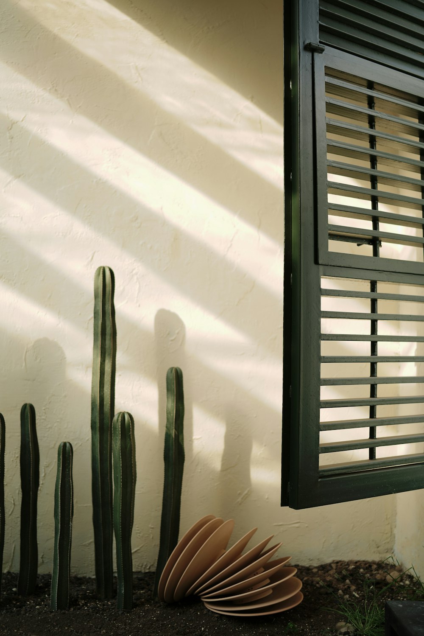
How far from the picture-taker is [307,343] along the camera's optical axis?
1016 millimetres

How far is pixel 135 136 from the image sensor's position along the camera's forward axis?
1675mm

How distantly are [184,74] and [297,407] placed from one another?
4.45ft

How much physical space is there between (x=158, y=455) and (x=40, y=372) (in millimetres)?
516

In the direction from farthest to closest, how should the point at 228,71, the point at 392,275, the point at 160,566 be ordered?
the point at 228,71
the point at 160,566
the point at 392,275

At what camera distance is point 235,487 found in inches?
67.3

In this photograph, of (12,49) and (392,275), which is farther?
(12,49)

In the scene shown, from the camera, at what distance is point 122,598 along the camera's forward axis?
137 centimetres

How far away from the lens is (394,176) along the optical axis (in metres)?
1.16

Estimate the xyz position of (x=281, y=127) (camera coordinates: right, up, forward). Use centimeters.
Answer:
(28, 75, 179)

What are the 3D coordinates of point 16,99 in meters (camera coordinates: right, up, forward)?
(-0.69, 0.77, 1.60)

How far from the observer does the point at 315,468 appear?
1.02 m

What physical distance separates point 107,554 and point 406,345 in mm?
1351

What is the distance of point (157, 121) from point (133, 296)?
2.17 ft

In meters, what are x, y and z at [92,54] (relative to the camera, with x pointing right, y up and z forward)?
(-0.43, 0.96, 1.64)

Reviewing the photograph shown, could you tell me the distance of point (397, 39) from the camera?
3.85 feet

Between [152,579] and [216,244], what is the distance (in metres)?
1.22

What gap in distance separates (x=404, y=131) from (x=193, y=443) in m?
1.22

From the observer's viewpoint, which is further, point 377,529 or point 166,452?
point 377,529

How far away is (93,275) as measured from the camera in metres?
1.64

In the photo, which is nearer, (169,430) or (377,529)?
(169,430)

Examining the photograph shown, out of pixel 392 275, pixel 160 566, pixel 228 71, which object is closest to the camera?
pixel 392 275

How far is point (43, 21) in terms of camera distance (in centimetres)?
161
